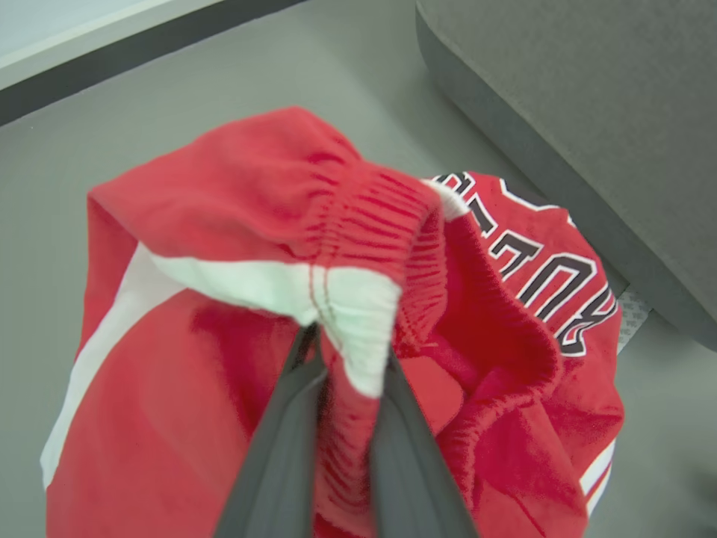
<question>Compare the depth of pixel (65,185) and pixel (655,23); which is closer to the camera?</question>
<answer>pixel (655,23)</answer>
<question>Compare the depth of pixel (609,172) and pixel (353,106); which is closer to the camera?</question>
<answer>pixel (609,172)</answer>
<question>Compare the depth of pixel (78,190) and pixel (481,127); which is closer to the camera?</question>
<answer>pixel (78,190)</answer>
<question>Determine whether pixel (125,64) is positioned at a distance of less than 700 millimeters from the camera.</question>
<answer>yes</answer>
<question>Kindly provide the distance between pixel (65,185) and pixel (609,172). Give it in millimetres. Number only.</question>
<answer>583</answer>
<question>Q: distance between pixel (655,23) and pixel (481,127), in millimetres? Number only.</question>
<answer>217</answer>
